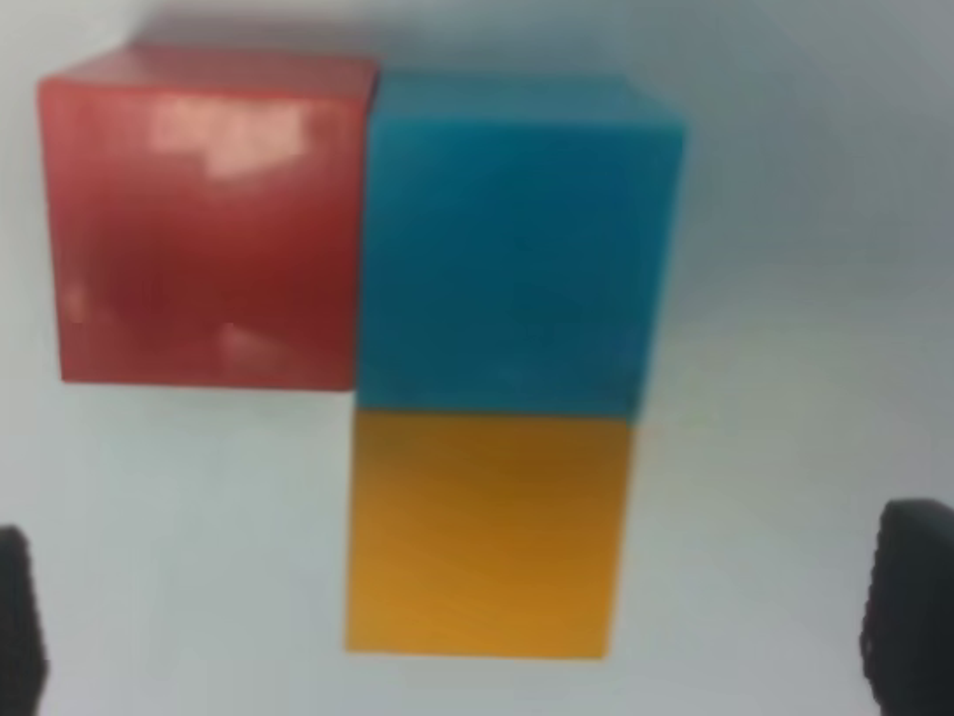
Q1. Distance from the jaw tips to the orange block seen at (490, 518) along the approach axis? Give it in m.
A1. Around 0.023 metres to go.

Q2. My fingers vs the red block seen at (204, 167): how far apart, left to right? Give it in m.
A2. Just about 0.026 metres left.

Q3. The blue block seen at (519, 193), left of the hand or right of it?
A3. Right!

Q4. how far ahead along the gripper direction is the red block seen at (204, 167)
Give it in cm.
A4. Roughly 2.7 centimetres ahead of the tips.

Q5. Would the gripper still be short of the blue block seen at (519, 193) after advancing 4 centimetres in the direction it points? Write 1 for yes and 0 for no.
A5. 0

